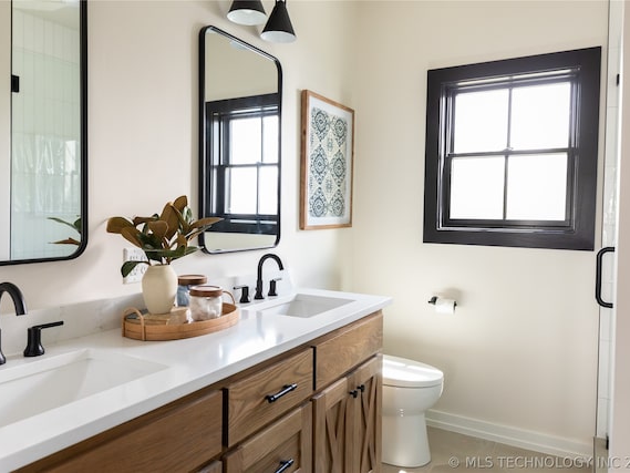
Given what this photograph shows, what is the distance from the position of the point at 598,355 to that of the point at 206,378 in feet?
7.33

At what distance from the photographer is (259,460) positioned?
1351 millimetres

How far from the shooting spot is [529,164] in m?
2.73

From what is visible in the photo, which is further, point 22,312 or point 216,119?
point 216,119

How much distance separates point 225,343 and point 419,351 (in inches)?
74.3

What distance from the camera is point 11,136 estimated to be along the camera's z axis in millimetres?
1290

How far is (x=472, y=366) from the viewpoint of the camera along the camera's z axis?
2.85 metres

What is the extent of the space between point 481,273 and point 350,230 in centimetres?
85

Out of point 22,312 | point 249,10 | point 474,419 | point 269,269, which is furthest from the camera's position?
point 474,419

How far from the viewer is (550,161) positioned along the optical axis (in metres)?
2.67

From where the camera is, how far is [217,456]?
1193mm

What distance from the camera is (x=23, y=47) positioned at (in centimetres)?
132

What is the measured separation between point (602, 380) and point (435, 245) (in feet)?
3.60

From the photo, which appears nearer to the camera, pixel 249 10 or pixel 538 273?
pixel 249 10

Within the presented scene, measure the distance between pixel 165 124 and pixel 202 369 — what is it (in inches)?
39.2

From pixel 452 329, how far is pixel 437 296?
22 cm

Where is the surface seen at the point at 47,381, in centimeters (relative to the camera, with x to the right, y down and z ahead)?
(-68, 37, 122)

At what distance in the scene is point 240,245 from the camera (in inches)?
85.8

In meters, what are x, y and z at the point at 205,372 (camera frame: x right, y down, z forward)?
(-0.26, 0.32, 1.14)

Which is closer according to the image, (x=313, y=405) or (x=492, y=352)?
(x=313, y=405)

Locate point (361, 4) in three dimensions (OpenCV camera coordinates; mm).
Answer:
(299, -1489, 3112)

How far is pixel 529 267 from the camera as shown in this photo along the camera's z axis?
106 inches

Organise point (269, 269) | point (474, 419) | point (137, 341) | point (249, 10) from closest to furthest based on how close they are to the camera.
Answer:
point (137, 341) → point (249, 10) → point (269, 269) → point (474, 419)
